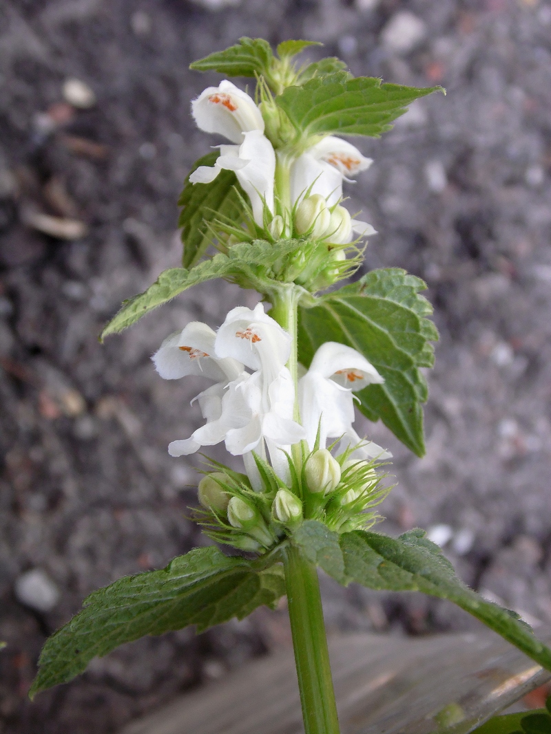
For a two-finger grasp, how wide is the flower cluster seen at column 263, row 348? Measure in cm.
The flower cluster seen at column 263, row 348: about 4.1 centimetres.
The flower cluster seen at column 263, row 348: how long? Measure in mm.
close to 88 millimetres
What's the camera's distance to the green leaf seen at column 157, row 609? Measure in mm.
I'd estimate 181 millimetres.
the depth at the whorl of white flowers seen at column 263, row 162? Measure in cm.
Roughly 18.8 centimetres.
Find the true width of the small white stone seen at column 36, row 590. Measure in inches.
About 0.5 inches, judging by the image.
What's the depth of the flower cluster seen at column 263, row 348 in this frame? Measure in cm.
Estimated at 18.3 centimetres.
